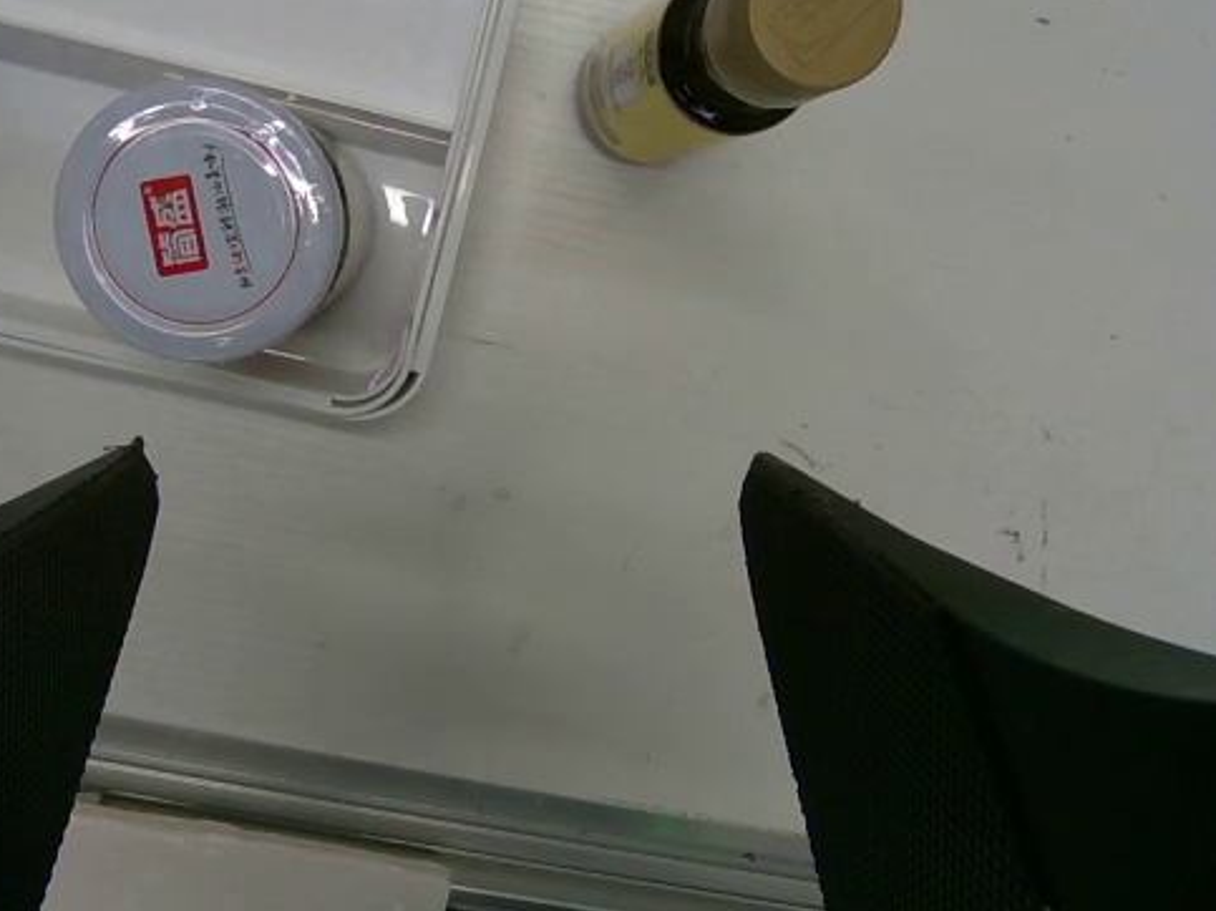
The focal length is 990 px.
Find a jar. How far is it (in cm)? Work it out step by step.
Pixel: (215, 225)
Endpoints: (88, 124), (311, 316)
Size in the image = √((311 - 88)² + (316 - 124)²) = 294 px
Physical size ≈ 6.2 cm
Distance from the camera = focal length × physical size / size in the image = 990 × 6.2 / 294 = 20.9 cm
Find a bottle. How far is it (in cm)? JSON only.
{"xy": [769, 33], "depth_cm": 16.6}
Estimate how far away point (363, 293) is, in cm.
31.1
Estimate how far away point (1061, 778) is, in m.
0.067
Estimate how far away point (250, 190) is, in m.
0.210
